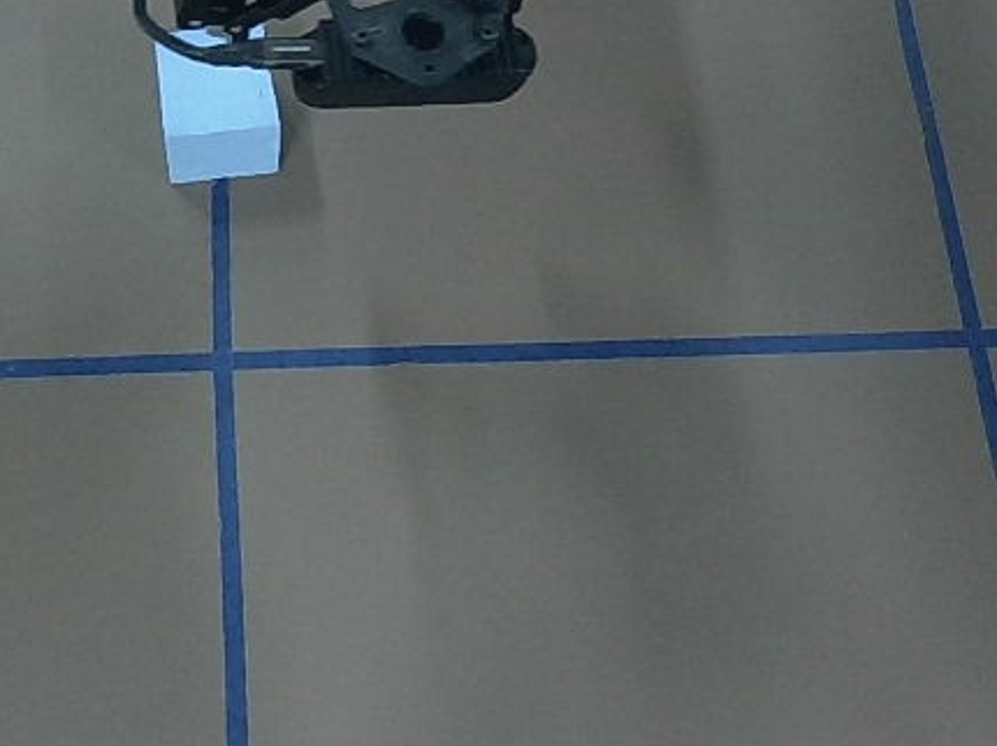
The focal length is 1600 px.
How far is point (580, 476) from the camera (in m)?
0.82
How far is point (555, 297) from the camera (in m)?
0.86
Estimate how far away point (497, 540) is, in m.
0.80
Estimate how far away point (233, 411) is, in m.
0.82
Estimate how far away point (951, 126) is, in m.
0.91
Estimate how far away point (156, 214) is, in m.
0.87
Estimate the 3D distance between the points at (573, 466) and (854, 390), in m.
0.16
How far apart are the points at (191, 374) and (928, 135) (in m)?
0.44
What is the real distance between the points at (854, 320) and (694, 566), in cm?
16.4
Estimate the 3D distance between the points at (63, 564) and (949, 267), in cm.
49.8
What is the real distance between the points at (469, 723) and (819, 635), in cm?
18.0
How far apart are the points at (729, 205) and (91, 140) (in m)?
0.35
